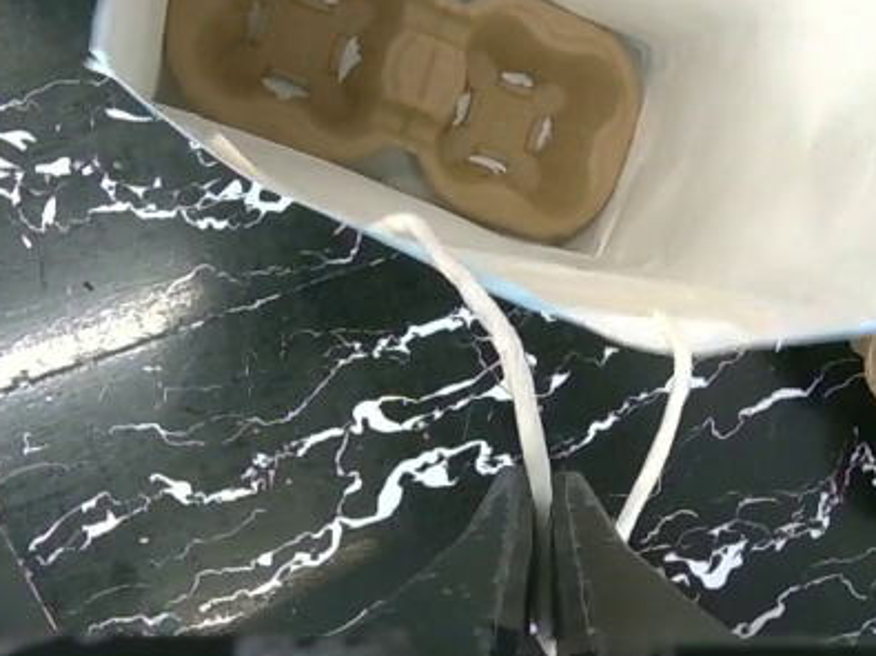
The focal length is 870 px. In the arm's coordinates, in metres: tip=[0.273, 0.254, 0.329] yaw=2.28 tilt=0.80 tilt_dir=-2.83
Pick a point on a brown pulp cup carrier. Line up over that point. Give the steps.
Brown pulp cup carrier: pixel (316, 41)
Spot straight below the gripper: (317, 314)
Error right in the image ≈ 0.000 m
Error up in the image ≈ 0.125 m
Image right, in the arm's axes = (cos(yaw), sin(yaw)) = (cos(2.28), sin(2.28)) = (-0.651, 0.759)
Image up, in the arm's axes = (-sin(yaw), cos(yaw)) = (-0.759, -0.651)
Move = error right × image right + error up × image up = 0.000 × (-0.651, 0.759) + 0.125 × (-0.759, -0.651) = (-0.095, -0.081) m
New position = tip + move = (0.273, 0.254) + (-0.095, -0.081) = (0.178, 0.173) m
Length of the move = √((-0.095)² + (-0.081)²) = 0.125 m
Lined up before the move (within 0.02 m)? 0.125 ≥ 0.02, so no
